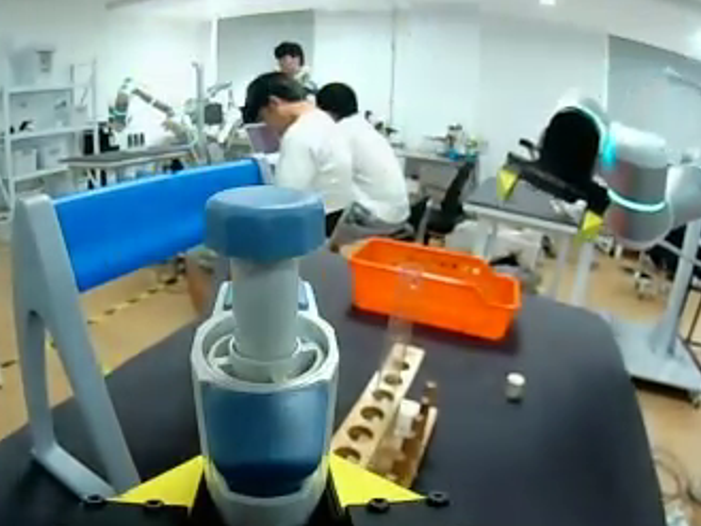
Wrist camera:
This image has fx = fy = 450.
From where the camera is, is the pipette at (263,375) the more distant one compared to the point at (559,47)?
No
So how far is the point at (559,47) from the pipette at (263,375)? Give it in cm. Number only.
570.8
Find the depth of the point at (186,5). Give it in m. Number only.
4.839
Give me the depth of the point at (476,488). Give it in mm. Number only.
401
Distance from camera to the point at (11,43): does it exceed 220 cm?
Yes
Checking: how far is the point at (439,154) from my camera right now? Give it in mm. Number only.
4319
